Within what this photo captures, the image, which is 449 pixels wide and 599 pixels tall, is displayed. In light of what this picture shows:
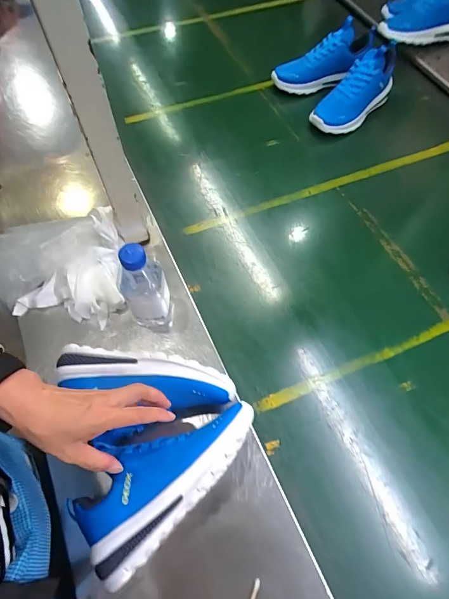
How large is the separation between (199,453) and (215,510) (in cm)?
10.7

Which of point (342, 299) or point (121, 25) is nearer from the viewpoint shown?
point (121, 25)

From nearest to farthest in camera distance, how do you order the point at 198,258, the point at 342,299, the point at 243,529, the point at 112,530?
the point at 112,530 < the point at 243,529 < the point at 198,258 < the point at 342,299

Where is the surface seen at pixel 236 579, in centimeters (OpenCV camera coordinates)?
(1.4, 33.1, 43.1)

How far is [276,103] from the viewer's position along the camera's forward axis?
0.834m

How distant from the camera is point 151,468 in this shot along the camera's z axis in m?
0.409

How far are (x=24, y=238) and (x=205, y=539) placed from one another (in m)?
0.483

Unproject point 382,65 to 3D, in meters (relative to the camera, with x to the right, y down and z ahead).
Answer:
(0.328, -0.484, 0.755)

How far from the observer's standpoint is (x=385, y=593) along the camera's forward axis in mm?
440

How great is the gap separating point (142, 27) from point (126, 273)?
69.7 centimetres

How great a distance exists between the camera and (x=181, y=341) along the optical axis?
560mm

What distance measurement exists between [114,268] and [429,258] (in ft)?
3.211

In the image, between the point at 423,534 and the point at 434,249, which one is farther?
the point at 434,249

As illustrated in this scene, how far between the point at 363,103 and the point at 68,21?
64.4cm

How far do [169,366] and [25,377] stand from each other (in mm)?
159

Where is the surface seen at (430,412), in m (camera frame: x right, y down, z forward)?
(0.304, 0.166, 0.537)

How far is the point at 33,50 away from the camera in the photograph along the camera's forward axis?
98.6cm

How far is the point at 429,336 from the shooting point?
58.5 cm

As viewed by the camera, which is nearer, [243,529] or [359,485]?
[243,529]

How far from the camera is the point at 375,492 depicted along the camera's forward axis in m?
0.489

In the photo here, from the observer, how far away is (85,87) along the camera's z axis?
389mm

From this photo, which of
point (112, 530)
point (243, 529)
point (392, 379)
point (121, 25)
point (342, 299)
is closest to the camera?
point (112, 530)

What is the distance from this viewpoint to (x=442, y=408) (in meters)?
0.540
